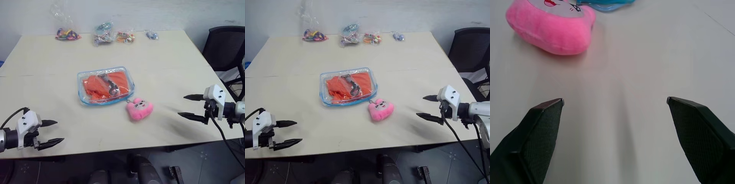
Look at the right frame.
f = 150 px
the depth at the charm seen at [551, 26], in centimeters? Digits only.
16

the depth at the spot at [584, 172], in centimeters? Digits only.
13

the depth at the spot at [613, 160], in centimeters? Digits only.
14

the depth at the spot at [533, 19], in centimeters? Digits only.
16

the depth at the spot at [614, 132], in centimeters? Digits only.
16

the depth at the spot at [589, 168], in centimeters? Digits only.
14

